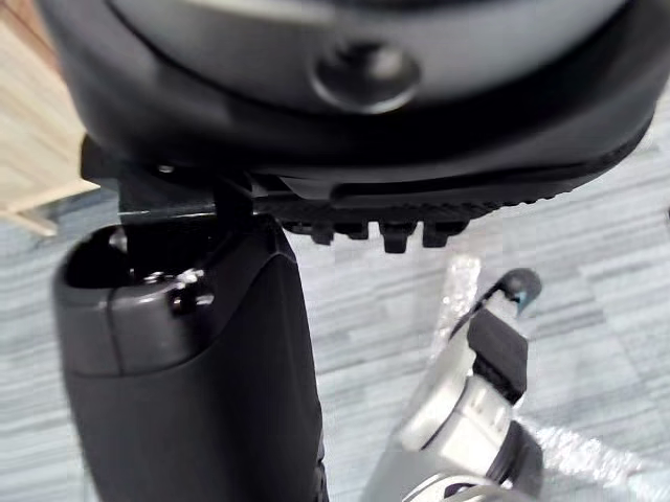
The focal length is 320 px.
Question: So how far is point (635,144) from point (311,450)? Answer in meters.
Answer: 0.106

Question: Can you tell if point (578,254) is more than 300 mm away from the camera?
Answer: Yes.

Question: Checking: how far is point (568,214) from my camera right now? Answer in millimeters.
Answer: 658

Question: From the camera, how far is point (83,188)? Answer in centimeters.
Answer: 86.4

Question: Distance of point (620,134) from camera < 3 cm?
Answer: No.

